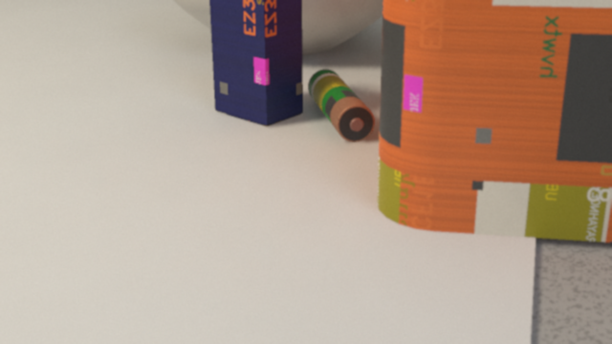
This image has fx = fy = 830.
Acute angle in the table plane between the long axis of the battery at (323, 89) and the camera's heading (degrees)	12°
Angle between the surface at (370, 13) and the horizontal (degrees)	45°
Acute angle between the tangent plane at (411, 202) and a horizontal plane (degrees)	90°
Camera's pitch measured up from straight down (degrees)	67°
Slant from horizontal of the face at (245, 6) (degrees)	90°
